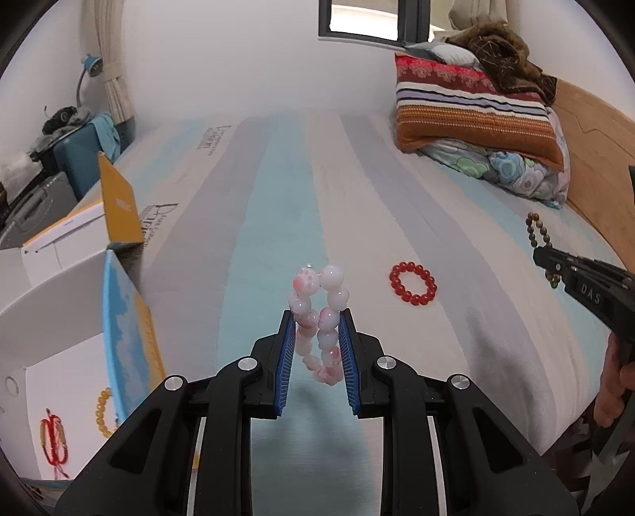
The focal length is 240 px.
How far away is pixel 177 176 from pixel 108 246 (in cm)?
50.3

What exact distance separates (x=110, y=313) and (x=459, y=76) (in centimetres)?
110.5

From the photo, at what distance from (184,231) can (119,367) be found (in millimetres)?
336

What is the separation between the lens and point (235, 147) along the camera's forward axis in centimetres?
74.6

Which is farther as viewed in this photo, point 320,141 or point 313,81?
point 313,81

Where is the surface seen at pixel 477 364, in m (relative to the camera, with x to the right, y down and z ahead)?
(0.204, 0.132, 0.238)

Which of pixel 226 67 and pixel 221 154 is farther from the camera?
pixel 226 67

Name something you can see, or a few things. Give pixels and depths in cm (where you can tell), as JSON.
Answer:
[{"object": "pink-and-white bead bracelet", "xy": [320, 314]}, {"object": "bed", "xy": [278, 179], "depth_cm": 57.5}, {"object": "open box", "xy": [115, 337], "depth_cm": 14.1}, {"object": "red cord bracelet", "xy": [54, 441]}, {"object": "yellow bead bracelet", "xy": [100, 413]}]

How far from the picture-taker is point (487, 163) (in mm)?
660

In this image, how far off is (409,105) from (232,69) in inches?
30.91

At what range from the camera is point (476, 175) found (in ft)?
2.30

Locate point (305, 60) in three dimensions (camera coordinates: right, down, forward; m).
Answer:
(-0.047, -0.898, 0.824)

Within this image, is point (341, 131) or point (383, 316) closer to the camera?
point (383, 316)

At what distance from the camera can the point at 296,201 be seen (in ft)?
1.63

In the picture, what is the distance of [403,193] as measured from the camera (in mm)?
550

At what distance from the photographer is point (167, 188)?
21.79 inches

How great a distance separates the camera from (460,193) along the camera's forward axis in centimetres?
58.8

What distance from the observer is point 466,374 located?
0.23 metres
